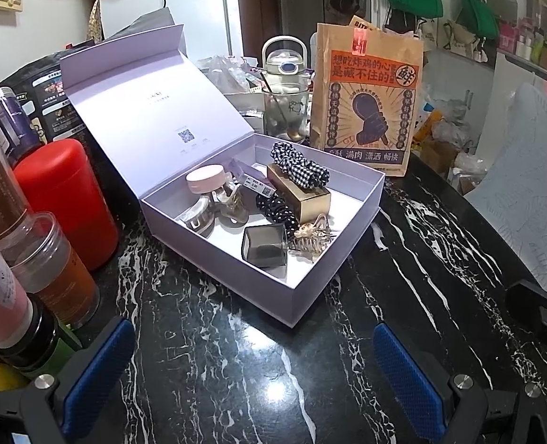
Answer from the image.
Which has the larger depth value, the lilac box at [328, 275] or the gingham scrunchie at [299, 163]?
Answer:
the gingham scrunchie
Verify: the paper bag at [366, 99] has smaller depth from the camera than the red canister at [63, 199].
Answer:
no
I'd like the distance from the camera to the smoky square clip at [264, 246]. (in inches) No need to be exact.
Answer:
about 12 inches
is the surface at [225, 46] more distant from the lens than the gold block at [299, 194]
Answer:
yes
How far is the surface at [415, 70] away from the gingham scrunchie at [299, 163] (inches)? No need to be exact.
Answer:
about 9 inches
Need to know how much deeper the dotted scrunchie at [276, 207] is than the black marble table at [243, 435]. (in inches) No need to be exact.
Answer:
about 7 inches
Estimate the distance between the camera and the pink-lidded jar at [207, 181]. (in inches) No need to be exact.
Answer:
about 14 inches
